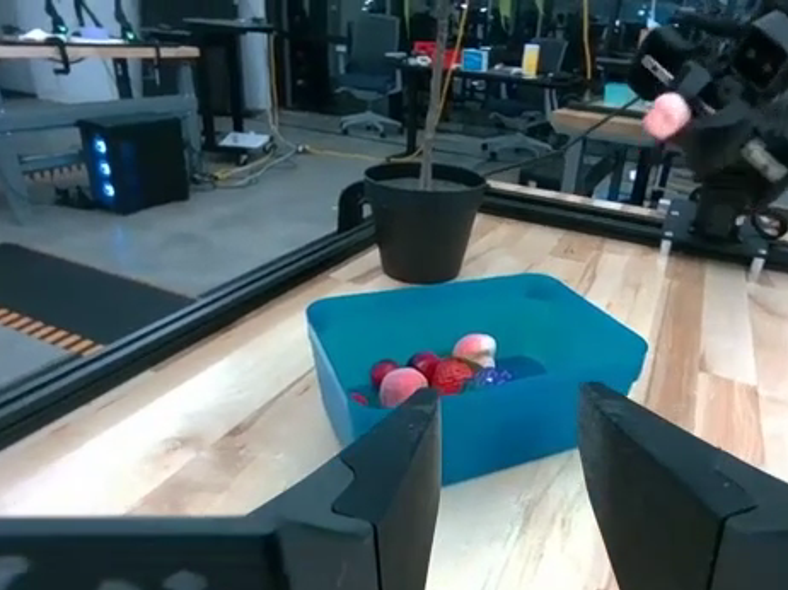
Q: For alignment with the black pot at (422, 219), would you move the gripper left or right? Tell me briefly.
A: My answer: left.
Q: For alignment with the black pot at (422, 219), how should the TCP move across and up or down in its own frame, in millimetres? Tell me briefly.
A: Move 43 millimetres to the left and 38 millimetres down.
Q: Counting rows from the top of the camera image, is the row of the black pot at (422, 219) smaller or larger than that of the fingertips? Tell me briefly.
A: The row number is smaller for the black pot at (422, 219).
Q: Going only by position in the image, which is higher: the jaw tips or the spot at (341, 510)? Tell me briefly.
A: The jaw tips are higher in the image.
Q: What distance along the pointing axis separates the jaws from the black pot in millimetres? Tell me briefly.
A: 417 millimetres from the fingertips.
